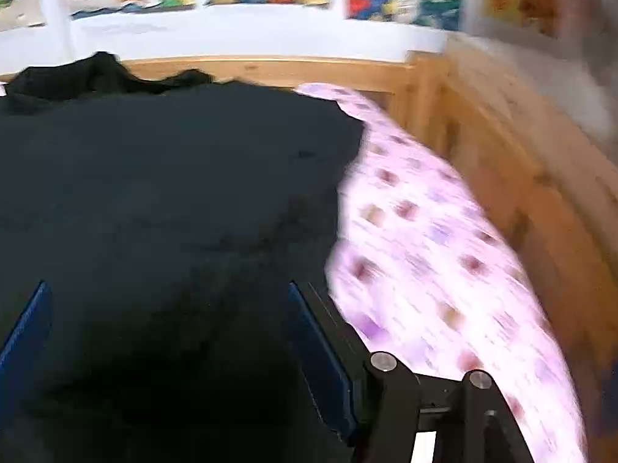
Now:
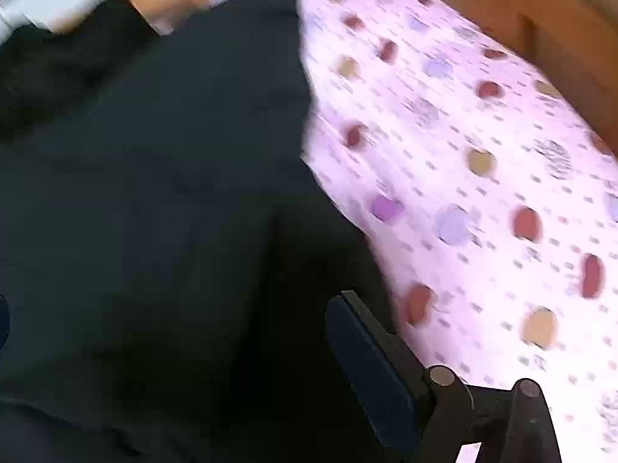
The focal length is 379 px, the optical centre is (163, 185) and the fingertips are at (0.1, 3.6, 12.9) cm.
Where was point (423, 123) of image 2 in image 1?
[415, 274]
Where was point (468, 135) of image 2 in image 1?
[446, 292]
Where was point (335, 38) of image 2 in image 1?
[370, 185]
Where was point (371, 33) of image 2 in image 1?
[398, 192]
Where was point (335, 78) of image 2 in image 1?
[360, 219]
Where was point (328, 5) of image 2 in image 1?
[372, 154]
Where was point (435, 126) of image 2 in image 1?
[423, 279]
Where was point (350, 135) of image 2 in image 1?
[359, 268]
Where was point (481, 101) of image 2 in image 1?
[463, 270]
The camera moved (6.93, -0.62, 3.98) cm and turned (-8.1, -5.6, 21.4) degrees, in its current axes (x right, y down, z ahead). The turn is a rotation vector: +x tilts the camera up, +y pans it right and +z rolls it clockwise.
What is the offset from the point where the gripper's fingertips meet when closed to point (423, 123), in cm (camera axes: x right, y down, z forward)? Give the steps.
Same point in image 1: (415, 274)
Lens distortion: too large to triangulate
Estimated depth ≈ 17.1 cm
Right of the camera ≈ 14.4 cm
Down from the camera ≈ -3.4 cm
Offset = (right, down, depth) − fingertips = (14.4, -3.4, 17.1) − (0.1, 3.6, 12.9) = (14.3, -7.0, 4.2) cm
Is that point where the fingertips would close? no
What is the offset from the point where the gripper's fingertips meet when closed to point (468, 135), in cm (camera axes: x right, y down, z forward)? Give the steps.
Same point in image 1: (446, 292)
Lens distortion: too large to triangulate
Estimated depth ≈ 14.8 cm
Right of the camera ≈ 15.8 cm
Down from the camera ≈ -2.6 cm
Offset = (right, down, depth) − fingertips = (15.8, -2.6, 14.8) − (0.1, 3.6, 12.9) = (15.7, -6.2, 1.9) cm
Is that point where the fingertips would close? no
